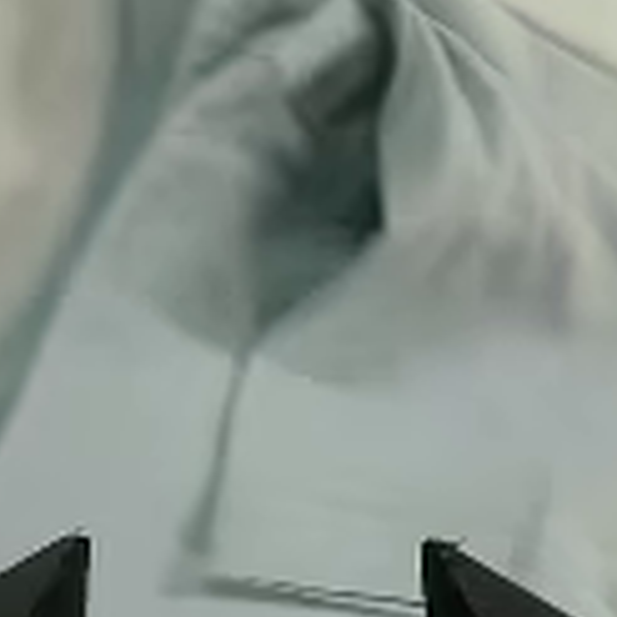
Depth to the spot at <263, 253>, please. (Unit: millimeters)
307 mm
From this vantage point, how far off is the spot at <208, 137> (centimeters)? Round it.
30 cm
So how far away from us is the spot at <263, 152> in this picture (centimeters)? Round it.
31 cm
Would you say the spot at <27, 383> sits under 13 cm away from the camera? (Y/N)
N
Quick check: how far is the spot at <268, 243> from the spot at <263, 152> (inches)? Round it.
1 in
